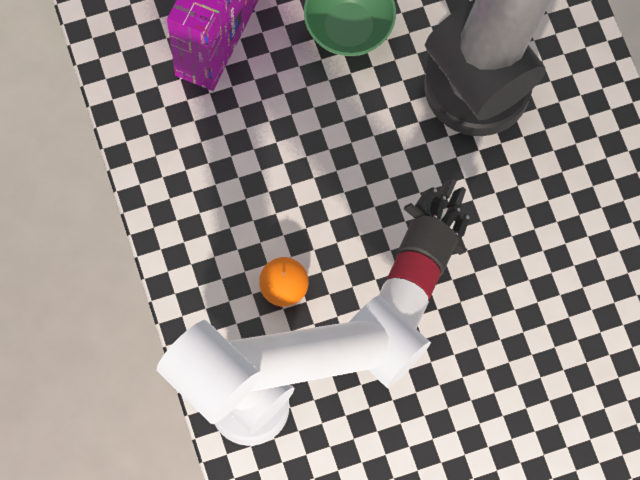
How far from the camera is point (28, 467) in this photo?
2.867 meters

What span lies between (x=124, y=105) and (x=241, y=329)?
0.330 m

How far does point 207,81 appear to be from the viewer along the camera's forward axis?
7.219ft

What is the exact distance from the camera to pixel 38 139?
3.041 m

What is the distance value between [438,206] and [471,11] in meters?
0.232

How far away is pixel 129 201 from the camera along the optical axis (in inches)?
85.76

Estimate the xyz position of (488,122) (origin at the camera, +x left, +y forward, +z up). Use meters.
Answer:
(-0.211, 2.182, 0.147)

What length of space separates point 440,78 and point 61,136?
1038 mm

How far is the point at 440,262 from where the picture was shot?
2.018m

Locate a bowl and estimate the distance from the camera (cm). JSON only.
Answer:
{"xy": [350, 24], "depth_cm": 225.2}

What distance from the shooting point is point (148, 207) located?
2.176 m

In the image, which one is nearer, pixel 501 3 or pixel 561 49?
pixel 501 3

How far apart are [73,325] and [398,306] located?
109.6cm

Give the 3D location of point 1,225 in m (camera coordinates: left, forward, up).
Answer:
(0.546, 2.992, 0.025)

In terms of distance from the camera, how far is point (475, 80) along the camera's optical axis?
209.8 cm

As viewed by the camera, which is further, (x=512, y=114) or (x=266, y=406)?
(x=512, y=114)

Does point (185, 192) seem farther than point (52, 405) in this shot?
No

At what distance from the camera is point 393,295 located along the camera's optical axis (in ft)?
6.493
